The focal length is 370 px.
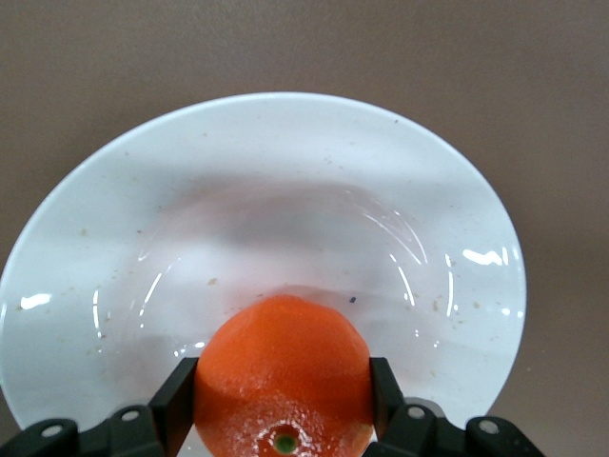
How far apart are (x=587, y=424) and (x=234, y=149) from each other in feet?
1.009

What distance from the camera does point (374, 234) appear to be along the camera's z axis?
17.2 cm

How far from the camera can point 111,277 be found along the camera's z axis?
0.154m

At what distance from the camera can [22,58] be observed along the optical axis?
0.134 meters

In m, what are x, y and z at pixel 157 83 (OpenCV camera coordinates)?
(-0.059, -0.059, 0.144)

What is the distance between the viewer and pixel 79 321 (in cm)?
15.5

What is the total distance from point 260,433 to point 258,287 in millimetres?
67

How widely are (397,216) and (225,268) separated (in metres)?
0.082

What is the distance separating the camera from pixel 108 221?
0.463ft

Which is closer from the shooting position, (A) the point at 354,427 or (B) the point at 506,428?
(B) the point at 506,428

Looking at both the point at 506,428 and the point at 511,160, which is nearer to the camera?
the point at 506,428

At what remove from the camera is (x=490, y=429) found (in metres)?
0.099

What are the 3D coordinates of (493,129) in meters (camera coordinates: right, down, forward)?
(0.088, -0.048, 0.173)

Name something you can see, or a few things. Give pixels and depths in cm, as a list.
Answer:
- orange (284,379): 12.6 cm

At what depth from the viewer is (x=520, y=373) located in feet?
0.761

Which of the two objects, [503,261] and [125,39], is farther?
[503,261]

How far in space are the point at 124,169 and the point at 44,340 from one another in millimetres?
82

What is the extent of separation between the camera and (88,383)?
0.163 m
